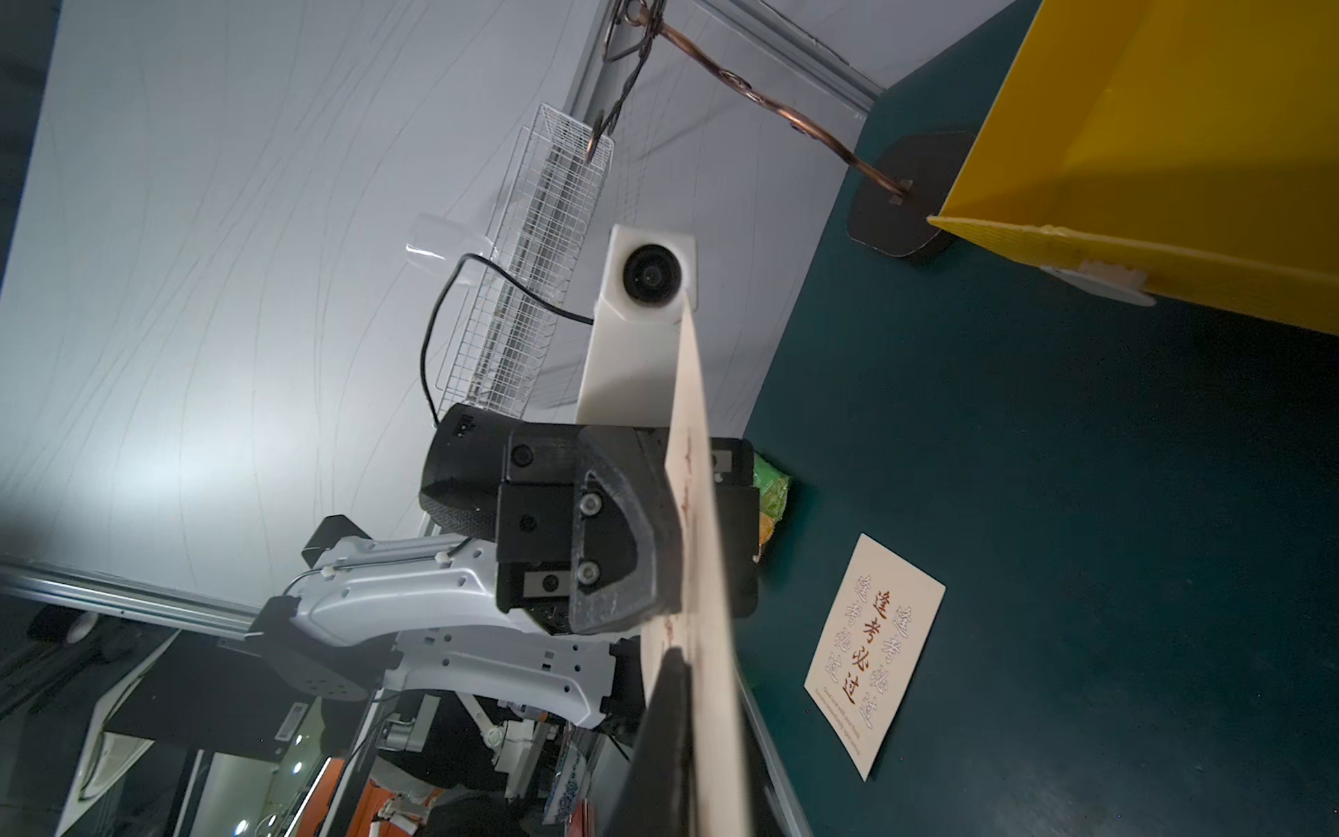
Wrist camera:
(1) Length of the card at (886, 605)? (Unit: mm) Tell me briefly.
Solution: 137 millimeters or so.
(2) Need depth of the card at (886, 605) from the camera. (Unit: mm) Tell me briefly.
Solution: 366 millimeters.
